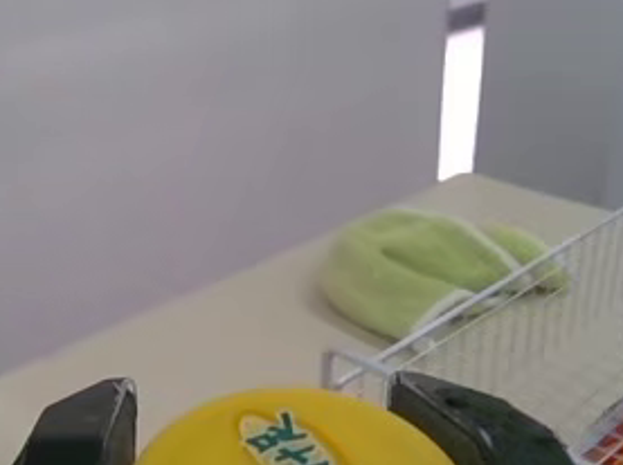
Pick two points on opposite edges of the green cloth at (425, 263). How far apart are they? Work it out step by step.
Real size ≈ 17.0 cm
Endpoints: (326, 297), (520, 231)
Size in the image = √((520 - 326)² + (297 - 231)²) = 205 px
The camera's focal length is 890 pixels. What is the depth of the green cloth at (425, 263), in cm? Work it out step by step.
Distance = focal length × real size / size in the image = 890 × 17.0 / 205 = 73.8 cm
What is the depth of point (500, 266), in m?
0.675
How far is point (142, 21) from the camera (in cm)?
85.1
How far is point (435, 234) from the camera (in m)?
0.731
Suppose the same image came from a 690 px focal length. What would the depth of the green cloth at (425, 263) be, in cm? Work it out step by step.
Distance = focal length × real size / size in the image = 690 × 17.0 / 205 = 57.2 cm
